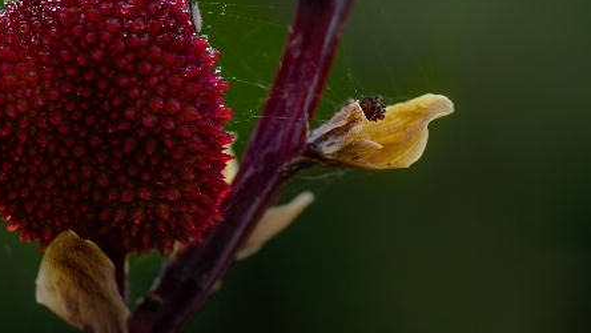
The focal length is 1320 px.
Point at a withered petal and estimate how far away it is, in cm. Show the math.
Position in the image: (377, 136)
Opposite edges: (304, 156), (453, 109)
Apparent span = √((453 - 304)² + (156 - 109)²) = 156 px
True span ≈ 1.2 cm
Distance from the camera = focal length × true span / apparent span = 1320 × 1.2 / 156 = 10.2 cm
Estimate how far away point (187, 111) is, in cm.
9.9
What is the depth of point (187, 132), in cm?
9.9
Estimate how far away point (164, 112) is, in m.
0.099
